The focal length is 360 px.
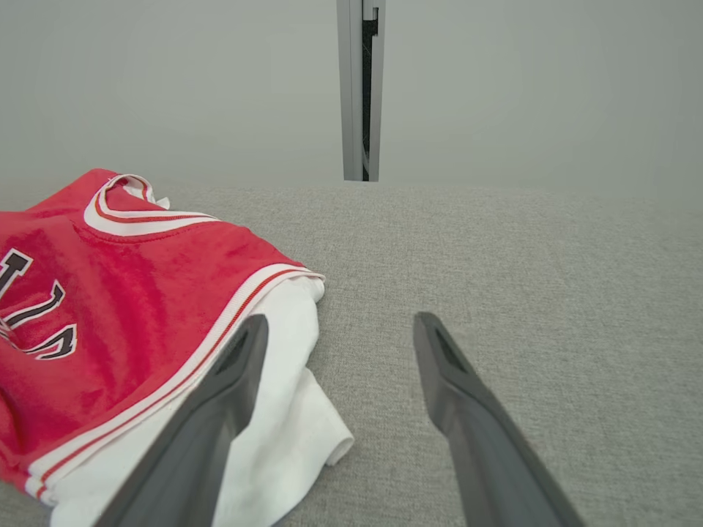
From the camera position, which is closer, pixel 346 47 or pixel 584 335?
pixel 584 335

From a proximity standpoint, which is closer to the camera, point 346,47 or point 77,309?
point 77,309

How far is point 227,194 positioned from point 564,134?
52.8 cm

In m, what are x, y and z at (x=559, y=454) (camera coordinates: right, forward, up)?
(0.085, 0.143, -0.078)

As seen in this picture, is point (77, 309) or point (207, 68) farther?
point (207, 68)

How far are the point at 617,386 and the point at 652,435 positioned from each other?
0.082ft

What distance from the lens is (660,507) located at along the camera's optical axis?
12.8 cm

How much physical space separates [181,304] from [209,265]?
27 millimetres

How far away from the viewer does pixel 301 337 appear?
0.565ft

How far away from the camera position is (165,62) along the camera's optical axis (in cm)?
60.3

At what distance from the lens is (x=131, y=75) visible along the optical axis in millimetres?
620

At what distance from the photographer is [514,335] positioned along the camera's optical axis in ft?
0.64

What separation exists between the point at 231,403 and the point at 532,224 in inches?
11.41

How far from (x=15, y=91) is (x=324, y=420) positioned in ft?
2.93

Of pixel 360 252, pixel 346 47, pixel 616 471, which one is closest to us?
pixel 616 471

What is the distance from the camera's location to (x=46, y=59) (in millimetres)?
617

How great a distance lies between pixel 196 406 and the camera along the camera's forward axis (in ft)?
0.22

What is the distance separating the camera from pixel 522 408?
15.9cm

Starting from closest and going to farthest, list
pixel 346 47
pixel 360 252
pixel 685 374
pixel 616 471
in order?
pixel 616 471 → pixel 685 374 → pixel 360 252 → pixel 346 47

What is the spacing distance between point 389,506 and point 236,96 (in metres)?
0.65

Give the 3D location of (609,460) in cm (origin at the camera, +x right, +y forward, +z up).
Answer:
(10.5, 14.2, -8.0)

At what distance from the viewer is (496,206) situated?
32.9cm

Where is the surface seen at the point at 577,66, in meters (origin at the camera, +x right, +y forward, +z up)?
(0.321, 0.538, 0.279)
